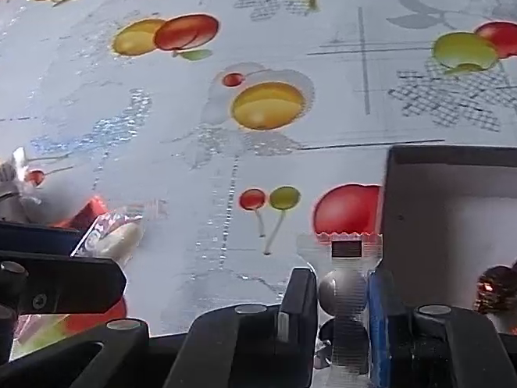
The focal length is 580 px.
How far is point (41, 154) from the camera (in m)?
0.402
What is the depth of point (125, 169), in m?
0.387
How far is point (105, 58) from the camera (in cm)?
48.5
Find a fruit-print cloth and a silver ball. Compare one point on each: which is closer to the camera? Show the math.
Fruit-print cloth: pixel (230, 76), depth ≈ 45.2 cm
Silver ball: pixel (343, 286), depth ≈ 13.2 cm
Compare the depths: 13.2 < 45.2
Closer: silver ball
